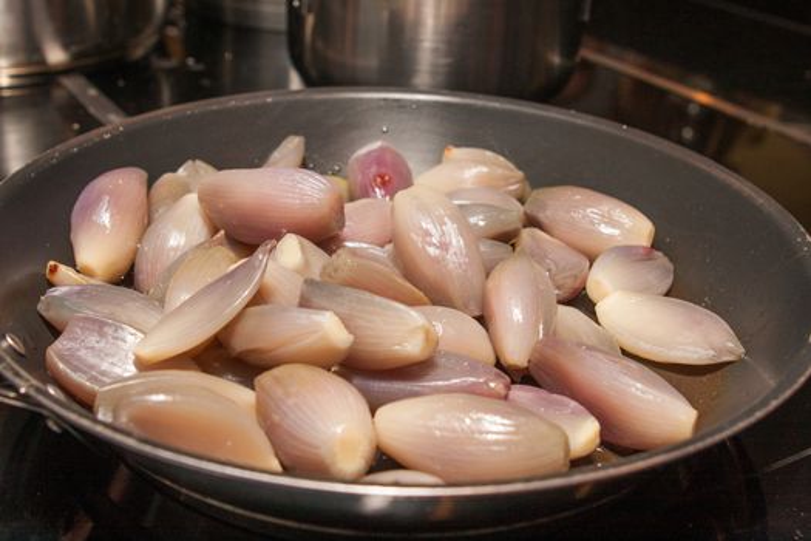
> Tell me if the onion seen at [470, 438] would slide into a 1 cm opening without touching the sides.
no
> Would the whole shallot bulb seen at [377, 172] make it through a 5 cm-wide passage?
yes
> Determine whether the onion seen at [470, 438] or the whole shallot bulb seen at [377, 172] is closer to the camera.
the onion
